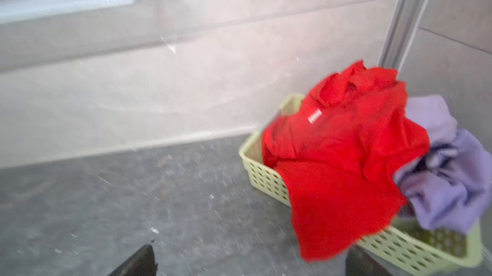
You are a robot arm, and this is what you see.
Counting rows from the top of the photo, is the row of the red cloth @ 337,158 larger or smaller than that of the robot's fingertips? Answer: Smaller.
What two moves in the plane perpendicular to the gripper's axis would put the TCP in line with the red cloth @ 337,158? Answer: Right: 13.1cm / down: 6.4cm.
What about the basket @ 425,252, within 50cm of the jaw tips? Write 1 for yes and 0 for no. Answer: 1
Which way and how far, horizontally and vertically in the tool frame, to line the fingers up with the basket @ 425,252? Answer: Right: 18.8cm / down: 10.5cm.
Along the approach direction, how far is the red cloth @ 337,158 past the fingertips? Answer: ~18.9cm.
